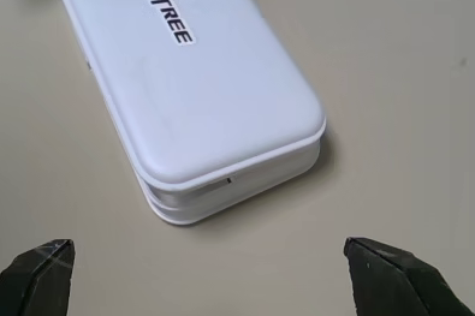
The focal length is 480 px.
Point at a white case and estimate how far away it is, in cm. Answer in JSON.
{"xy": [219, 118], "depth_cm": 21.0}
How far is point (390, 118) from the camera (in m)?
0.225
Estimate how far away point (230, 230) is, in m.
0.217
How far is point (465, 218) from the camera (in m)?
0.202
